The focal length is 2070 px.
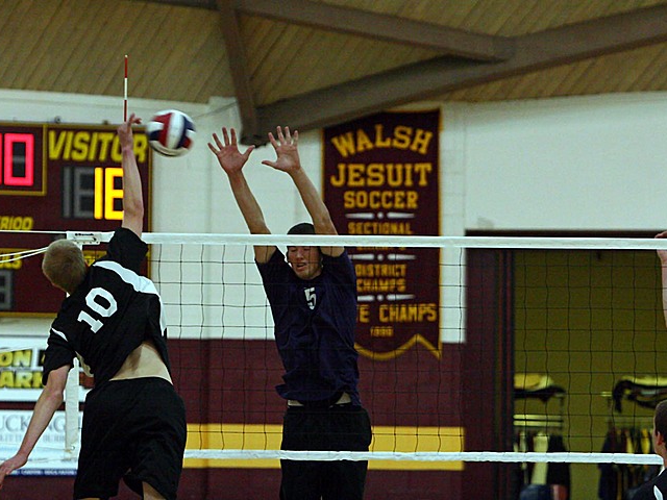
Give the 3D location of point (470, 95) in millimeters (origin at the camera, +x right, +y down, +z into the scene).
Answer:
(1530, -1728, 23144)

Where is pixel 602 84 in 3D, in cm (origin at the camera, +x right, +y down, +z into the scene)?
(295, -181, 2269)

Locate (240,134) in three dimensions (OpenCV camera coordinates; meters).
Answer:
(-1.04, -1.28, 23.08)

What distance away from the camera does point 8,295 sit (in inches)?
846

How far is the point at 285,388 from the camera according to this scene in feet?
40.2

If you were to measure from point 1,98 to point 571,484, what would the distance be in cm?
955

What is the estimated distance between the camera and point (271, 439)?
2225 cm

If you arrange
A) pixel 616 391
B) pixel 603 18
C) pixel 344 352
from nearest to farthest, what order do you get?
pixel 344 352, pixel 603 18, pixel 616 391

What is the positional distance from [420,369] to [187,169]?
11.2 feet

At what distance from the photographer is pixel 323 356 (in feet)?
39.4

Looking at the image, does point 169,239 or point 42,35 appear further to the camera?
point 42,35

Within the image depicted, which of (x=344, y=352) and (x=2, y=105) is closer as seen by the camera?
(x=344, y=352)

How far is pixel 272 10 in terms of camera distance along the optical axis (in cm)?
2076

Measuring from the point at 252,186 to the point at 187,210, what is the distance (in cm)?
78

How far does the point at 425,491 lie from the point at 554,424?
502 centimetres

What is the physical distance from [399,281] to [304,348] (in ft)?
35.4

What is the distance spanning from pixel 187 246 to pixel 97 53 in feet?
7.68

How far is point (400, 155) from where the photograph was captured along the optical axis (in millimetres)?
23205

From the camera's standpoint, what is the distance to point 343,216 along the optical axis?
2323 cm

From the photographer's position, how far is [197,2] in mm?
21482

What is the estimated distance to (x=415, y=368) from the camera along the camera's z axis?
896 inches

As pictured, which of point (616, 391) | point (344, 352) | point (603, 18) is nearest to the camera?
point (344, 352)

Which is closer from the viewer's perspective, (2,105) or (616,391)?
(2,105)
